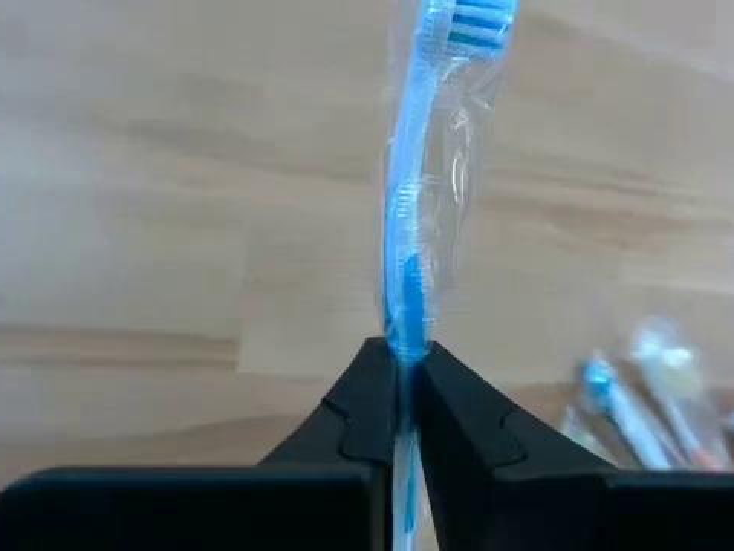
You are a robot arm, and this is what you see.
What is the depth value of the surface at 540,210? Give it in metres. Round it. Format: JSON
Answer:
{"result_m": 0.19}
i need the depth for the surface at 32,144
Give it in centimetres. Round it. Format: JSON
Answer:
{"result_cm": 13}
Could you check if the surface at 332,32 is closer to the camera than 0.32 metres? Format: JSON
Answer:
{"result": true}
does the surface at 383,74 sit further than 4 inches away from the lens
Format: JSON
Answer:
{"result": true}
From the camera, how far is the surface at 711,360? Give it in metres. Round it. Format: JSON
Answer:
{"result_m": 0.24}
